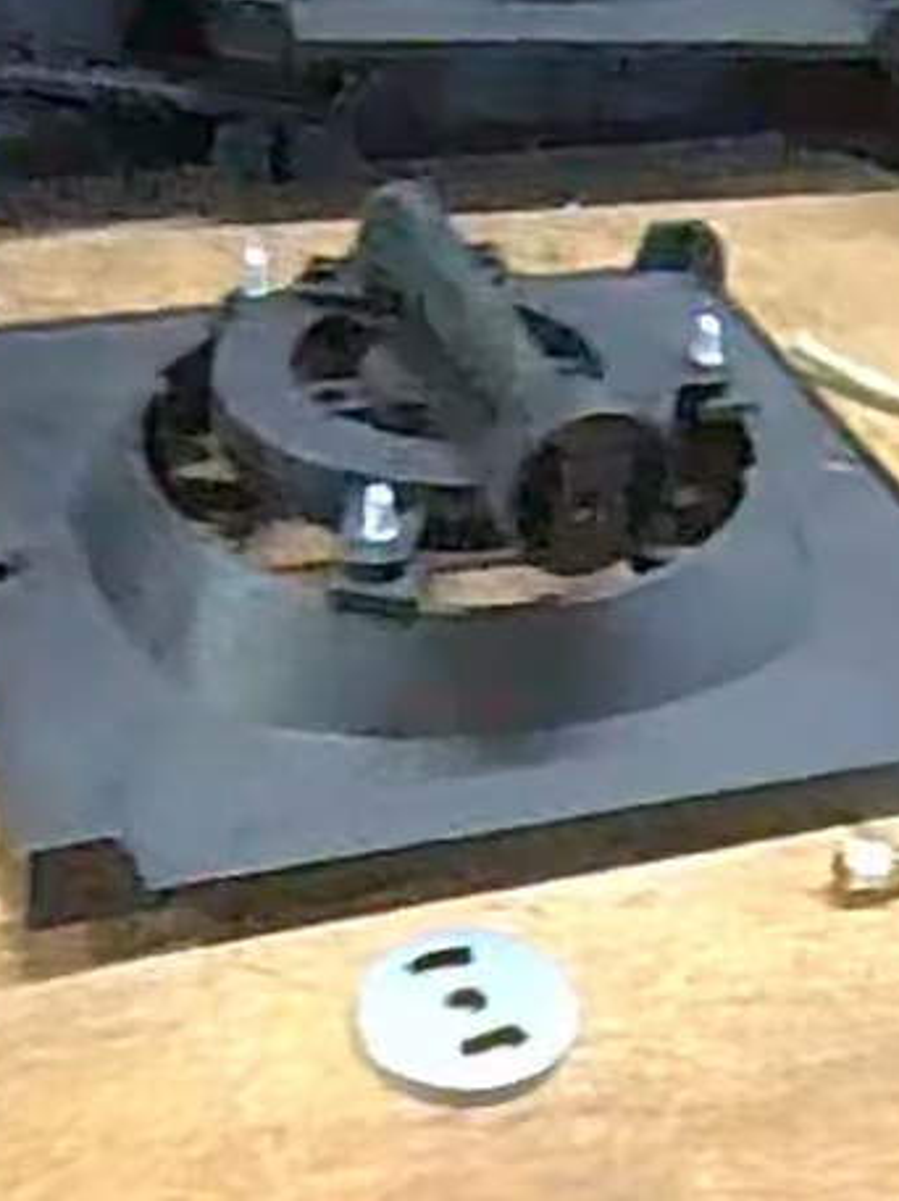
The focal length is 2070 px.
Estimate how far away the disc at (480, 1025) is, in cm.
47.9
